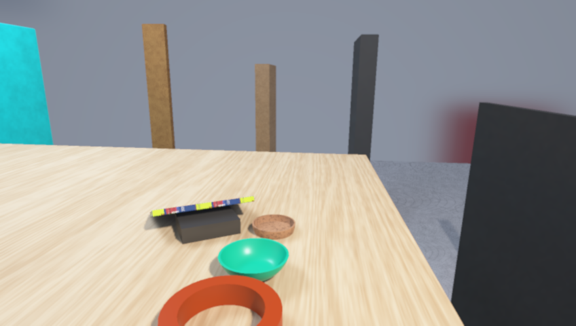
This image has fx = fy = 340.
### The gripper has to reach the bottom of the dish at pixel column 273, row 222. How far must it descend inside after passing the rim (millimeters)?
10

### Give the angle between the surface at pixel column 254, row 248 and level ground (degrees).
55

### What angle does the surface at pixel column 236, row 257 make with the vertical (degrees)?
43

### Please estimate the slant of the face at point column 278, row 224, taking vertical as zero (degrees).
88

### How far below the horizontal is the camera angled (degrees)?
14

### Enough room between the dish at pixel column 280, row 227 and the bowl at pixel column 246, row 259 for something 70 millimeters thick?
no

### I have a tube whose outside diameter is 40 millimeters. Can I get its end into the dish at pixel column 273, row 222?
yes

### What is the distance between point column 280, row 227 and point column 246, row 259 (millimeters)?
106

